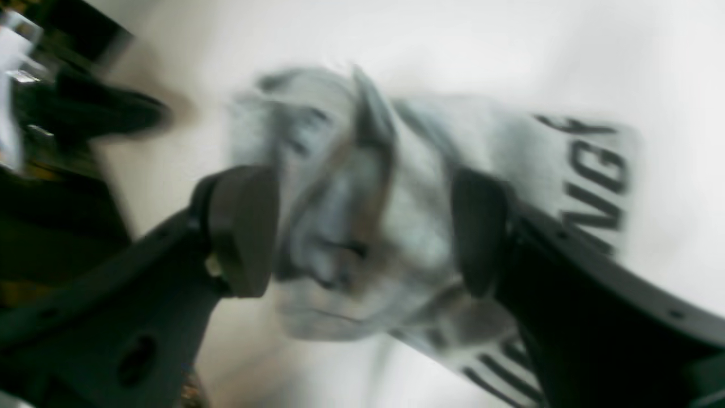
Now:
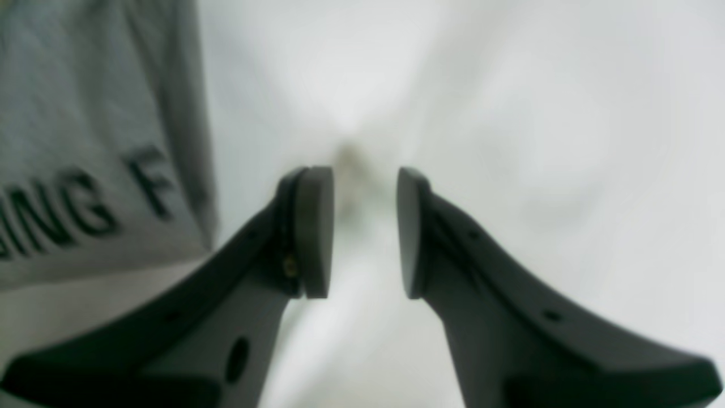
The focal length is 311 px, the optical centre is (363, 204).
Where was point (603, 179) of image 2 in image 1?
out of view
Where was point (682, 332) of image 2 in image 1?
out of view
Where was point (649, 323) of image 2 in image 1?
out of view
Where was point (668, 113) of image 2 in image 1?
out of view
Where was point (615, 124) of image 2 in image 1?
out of view
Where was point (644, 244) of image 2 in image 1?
out of view
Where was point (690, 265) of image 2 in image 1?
out of view
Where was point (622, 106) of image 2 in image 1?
out of view
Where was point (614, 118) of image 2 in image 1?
out of view
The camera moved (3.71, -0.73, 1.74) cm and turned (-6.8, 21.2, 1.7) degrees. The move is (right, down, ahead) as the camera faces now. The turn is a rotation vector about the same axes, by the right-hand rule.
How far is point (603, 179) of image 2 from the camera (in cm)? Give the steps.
Match in image 1: out of view, so can't triangulate
Estimated depth: about 19.0 cm
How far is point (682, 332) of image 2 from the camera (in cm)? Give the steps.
Match in image 1: out of view, so can't triangulate
Estimated depth: about 17.8 cm
